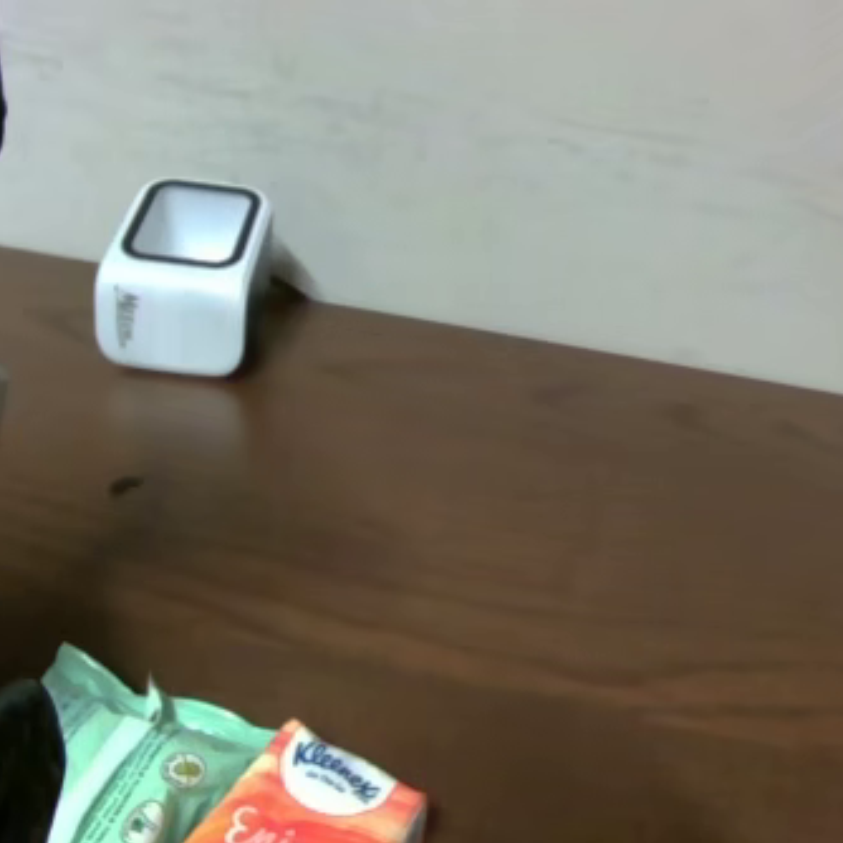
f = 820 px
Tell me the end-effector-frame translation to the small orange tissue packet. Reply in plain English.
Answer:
I'd say 4.2 cm to the left, 11.5 cm down and 8.5 cm forward.
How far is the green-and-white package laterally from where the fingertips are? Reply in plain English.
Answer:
Approximately 8.8 cm to the left.
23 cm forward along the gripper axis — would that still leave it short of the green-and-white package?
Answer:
No
